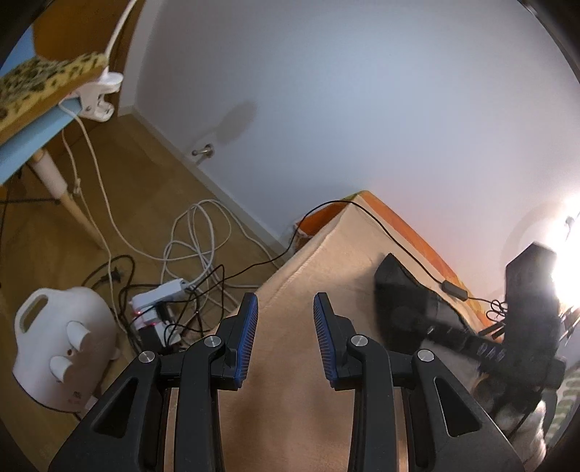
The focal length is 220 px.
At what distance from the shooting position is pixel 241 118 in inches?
20.99

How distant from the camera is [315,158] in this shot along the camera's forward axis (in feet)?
1.590

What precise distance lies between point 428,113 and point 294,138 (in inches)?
12.18

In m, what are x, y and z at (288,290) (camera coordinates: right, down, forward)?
(0.002, 0.042, 0.196)

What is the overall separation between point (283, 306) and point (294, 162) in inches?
16.47

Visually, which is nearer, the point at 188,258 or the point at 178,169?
the point at 188,258

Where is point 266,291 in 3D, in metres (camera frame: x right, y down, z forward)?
(-0.017, 0.041, 0.186)

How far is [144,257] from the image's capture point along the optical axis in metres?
0.472

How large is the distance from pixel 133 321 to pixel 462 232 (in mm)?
705

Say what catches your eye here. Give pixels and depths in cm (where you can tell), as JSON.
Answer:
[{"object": "pants", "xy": [394, 290]}, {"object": "switch", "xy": [452, 290], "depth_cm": 31.8}]

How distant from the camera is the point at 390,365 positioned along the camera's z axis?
6.1 cm

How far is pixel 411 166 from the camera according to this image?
0.379 meters

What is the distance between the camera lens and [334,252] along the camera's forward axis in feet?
0.841

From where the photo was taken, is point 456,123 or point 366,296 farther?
point 456,123

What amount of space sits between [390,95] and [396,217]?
0.252 metres

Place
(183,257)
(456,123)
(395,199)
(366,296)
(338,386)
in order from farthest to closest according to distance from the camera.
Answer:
(183,257), (395,199), (456,123), (366,296), (338,386)

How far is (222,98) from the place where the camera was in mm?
531

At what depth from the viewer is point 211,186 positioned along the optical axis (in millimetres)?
705
